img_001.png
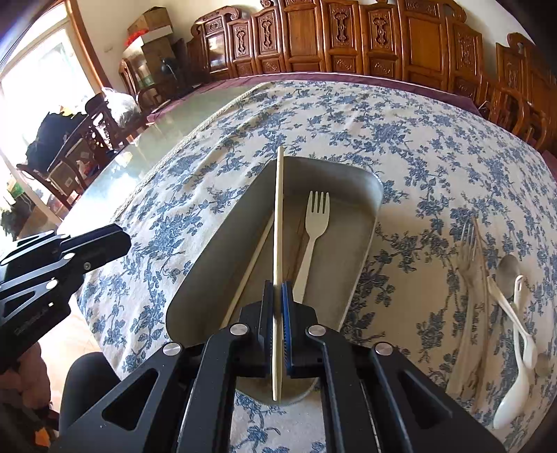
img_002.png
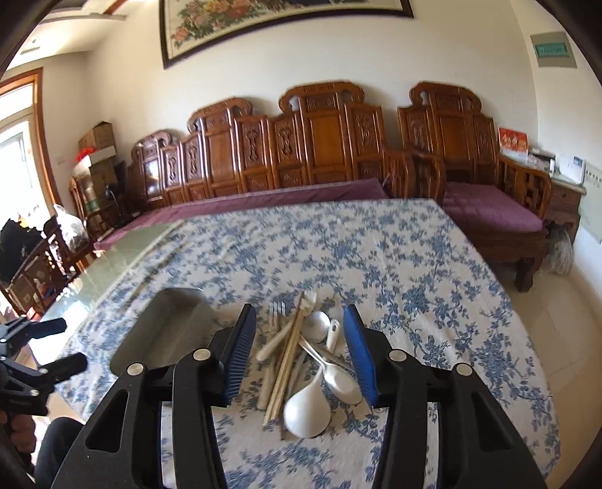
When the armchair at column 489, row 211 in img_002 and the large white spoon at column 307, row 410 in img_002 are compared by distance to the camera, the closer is the large white spoon.
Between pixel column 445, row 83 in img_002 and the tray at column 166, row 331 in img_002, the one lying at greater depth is pixel column 445, row 83 in img_002.
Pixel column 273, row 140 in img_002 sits 132 cm from the camera.
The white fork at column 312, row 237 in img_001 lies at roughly 22 cm from the camera.
